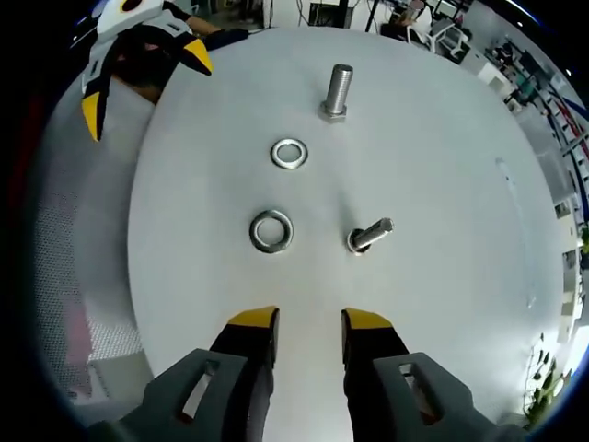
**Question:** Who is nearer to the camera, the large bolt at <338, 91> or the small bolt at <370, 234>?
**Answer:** the small bolt

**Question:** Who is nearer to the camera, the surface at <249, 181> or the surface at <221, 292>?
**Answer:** the surface at <221, 292>

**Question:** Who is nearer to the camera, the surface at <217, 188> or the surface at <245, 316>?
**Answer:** the surface at <245, 316>

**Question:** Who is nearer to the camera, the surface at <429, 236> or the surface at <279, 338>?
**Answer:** the surface at <279, 338>

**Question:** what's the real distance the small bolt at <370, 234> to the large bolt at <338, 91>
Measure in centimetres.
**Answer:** 13.9 cm

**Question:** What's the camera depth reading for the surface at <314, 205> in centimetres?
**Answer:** 16.5 cm

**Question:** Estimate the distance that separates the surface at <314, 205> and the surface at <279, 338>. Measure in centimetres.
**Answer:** 11.3 cm

